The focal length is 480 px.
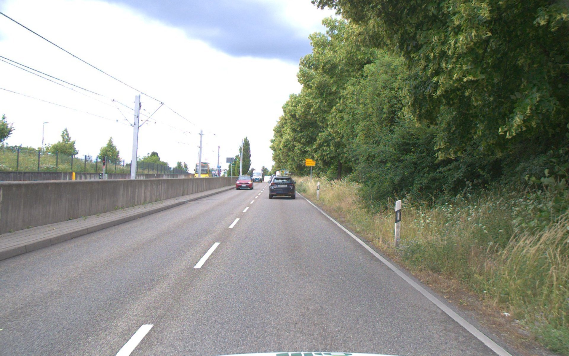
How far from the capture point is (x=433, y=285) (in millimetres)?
6995

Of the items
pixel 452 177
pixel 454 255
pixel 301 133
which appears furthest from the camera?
pixel 301 133

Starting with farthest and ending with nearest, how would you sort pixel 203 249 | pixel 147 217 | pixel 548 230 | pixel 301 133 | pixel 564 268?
pixel 301 133 → pixel 147 217 → pixel 203 249 → pixel 548 230 → pixel 564 268

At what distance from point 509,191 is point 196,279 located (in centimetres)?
899

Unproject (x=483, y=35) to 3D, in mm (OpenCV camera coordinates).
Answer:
(2716, -1852, 6671)

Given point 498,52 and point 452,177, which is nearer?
point 498,52

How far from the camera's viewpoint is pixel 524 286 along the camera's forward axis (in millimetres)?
5718

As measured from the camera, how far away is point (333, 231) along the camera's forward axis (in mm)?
13506

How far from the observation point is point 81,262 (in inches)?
327

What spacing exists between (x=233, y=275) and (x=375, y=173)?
9063 mm

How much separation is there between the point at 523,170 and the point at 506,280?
18.3 feet

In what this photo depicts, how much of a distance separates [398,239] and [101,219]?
8876 millimetres

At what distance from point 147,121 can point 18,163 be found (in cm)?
887

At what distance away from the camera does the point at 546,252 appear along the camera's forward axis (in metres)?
6.41

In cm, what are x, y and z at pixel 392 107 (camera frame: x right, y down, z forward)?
(367, -228, 1705)

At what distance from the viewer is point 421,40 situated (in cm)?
729

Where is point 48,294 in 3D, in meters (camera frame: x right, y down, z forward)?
(-3.11, 1.47, 6.18)

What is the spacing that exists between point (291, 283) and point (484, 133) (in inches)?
178

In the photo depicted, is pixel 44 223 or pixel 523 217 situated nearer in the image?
pixel 523 217

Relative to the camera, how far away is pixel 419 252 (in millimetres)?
8638

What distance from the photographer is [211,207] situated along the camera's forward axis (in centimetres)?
2270

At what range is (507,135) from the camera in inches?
310

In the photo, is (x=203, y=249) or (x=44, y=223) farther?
(x=44, y=223)
